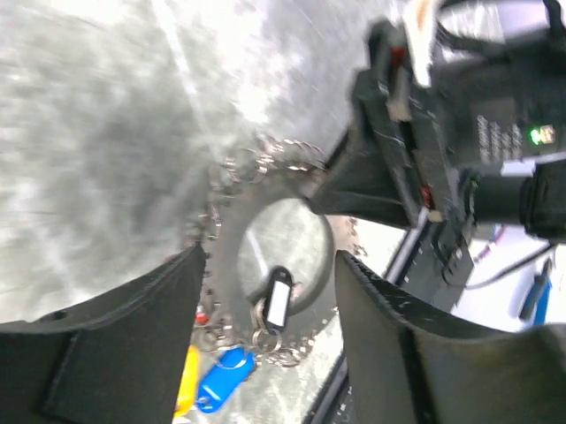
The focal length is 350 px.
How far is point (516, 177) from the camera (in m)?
0.392
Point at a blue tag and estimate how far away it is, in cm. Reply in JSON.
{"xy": [234, 367], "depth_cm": 23.2}
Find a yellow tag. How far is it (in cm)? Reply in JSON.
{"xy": [187, 389], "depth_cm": 20.9}
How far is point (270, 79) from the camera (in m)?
0.240
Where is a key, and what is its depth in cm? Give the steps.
Position in the image: (279, 283)
Edges: (271, 332), (283, 268)
Span in the image = sqrt((283 - 271)^2 + (332 - 268)^2) = 65 px
Physical span: about 4.7 cm
Depth = focal length * physical span / span in the image = 350 * 4.7 / 65 = 25.3 cm
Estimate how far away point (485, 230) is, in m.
0.471
